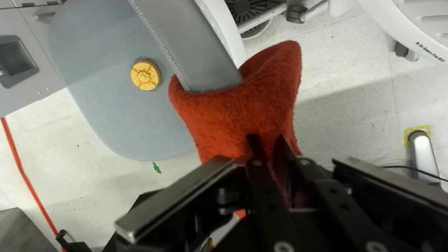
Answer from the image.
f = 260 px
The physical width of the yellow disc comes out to 78 mm.
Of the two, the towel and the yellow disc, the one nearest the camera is the towel.
